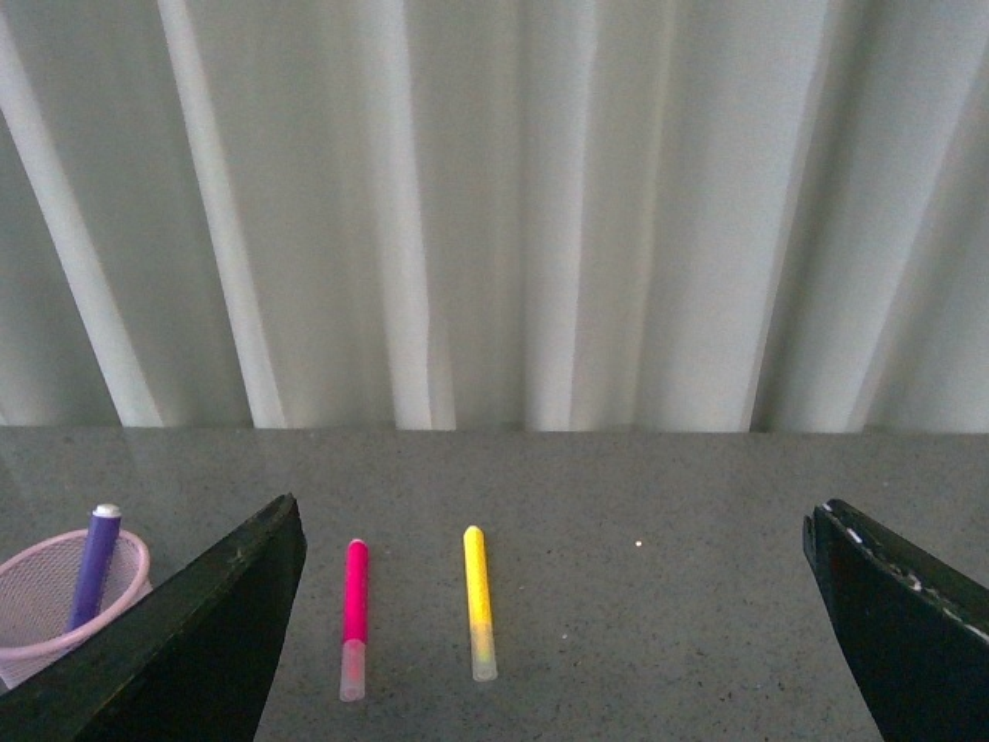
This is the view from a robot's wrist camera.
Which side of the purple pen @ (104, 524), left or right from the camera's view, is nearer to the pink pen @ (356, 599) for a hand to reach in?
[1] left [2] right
[2]
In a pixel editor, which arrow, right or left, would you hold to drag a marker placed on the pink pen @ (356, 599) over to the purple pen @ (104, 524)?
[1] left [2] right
[1]
